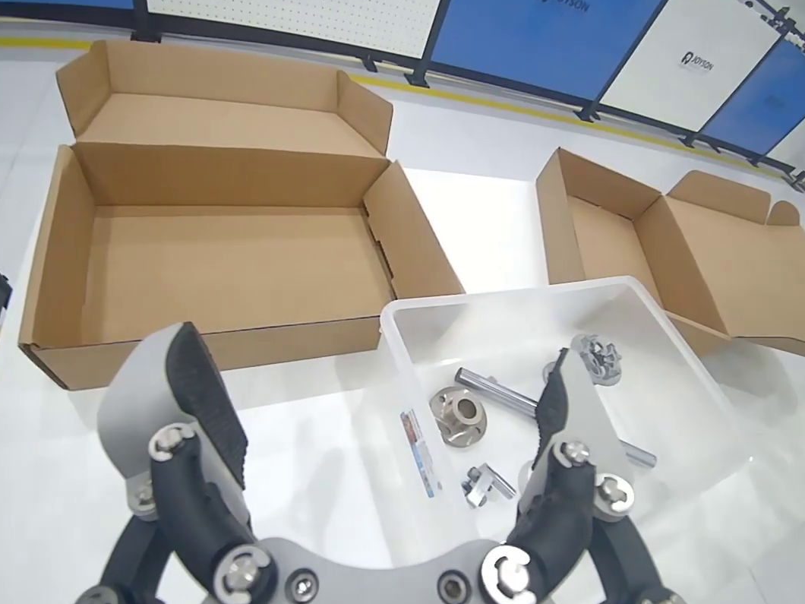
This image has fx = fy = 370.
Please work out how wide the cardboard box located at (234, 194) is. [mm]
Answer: 334
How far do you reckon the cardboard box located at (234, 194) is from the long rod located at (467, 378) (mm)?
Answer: 317
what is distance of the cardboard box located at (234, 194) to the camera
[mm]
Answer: 399
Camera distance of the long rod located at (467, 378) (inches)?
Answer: 14
